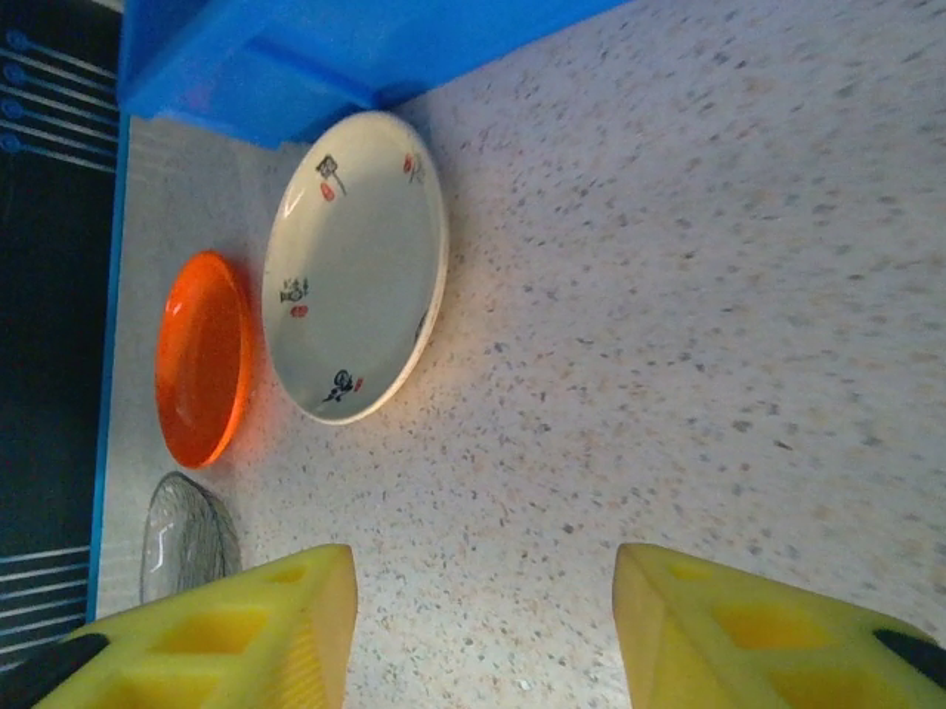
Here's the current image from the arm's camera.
where's the plastic bin located at x=263, y=73 from the tool tip, lateral vertical and depth
Answer in a sentence.
Your fingertips get to the plastic bin located at x=263, y=73 if you move the hand 9.4 cm left, 7.4 cm up and 20.9 cm forward.
How far does the hand need to go straight ahead to be even with the orange plate located at x=204, y=338? Answer in a sentence.
The approach-axis offset between the TCP and the orange plate located at x=204, y=338 is 31.4 cm.
In this wrist-cam shot, is the orange plate located at x=204, y=338 on the left or the right side of the fingers? Answer in a sentence.
With respect to the fingers, the orange plate located at x=204, y=338 is located on the left.
